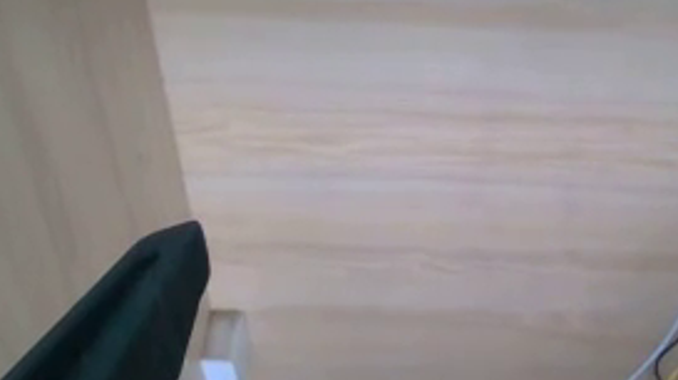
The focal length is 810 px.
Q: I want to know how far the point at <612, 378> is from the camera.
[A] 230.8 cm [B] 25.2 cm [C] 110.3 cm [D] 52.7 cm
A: C
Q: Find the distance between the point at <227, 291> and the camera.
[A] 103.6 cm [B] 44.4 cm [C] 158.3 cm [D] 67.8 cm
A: A
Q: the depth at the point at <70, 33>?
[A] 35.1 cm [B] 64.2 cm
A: B
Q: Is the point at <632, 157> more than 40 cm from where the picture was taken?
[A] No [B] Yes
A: B
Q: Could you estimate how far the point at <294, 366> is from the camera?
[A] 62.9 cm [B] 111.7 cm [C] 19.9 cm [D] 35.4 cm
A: B
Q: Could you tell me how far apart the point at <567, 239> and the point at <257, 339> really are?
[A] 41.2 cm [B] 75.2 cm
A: A
